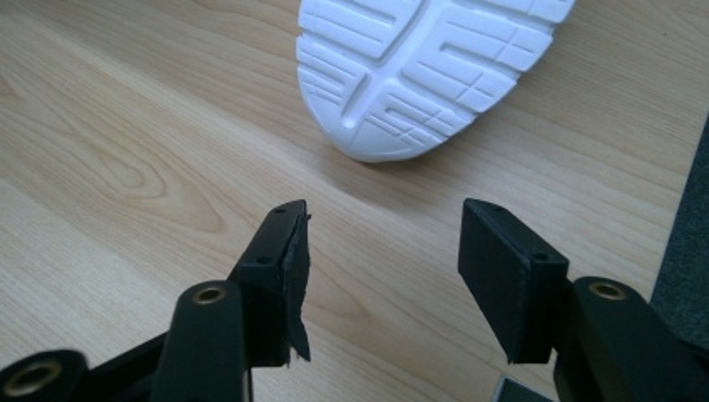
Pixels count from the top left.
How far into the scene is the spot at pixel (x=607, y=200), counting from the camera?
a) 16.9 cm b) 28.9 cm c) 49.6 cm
a
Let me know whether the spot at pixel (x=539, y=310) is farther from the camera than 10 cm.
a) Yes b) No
b
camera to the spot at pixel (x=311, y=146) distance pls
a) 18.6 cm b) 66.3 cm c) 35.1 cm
a
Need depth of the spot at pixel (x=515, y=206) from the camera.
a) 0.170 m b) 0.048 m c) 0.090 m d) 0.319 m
a
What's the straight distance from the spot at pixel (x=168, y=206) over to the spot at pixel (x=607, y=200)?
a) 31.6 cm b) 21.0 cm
b
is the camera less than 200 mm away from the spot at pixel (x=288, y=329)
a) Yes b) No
a
